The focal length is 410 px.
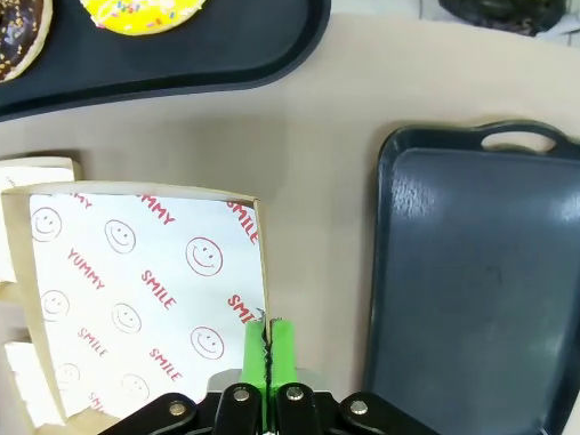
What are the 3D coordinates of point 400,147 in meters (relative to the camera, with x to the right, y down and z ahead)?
(0.097, -0.061, 0.350)

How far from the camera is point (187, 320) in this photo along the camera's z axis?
6.47 inches

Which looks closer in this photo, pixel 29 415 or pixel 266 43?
pixel 266 43

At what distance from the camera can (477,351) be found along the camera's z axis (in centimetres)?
39.7

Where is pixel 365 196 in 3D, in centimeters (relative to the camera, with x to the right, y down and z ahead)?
(6.9, -1.9, 36.9)

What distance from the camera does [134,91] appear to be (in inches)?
13.20

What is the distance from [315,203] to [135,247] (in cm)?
22.5

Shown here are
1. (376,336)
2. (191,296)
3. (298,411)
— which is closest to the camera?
(298,411)

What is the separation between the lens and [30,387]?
0.386m

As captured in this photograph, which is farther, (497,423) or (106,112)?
(497,423)

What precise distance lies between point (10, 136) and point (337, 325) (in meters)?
0.386

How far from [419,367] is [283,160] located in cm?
25.2

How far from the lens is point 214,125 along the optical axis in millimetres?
355

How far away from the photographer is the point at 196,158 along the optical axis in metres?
0.360

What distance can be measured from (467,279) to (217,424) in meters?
0.350

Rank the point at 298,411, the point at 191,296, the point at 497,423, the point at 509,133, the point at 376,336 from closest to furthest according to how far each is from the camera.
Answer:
the point at 298,411
the point at 191,296
the point at 509,133
the point at 376,336
the point at 497,423

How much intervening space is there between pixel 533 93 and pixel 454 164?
4.69 inches

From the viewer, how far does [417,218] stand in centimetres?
36.9

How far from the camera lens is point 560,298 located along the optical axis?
1.271 feet

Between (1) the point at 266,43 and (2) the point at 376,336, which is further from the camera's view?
(2) the point at 376,336

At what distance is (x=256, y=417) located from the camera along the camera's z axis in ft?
0.309

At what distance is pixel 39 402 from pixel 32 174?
27.1 cm

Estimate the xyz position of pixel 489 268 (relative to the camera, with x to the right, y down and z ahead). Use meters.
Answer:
(0.200, 0.049, 0.379)
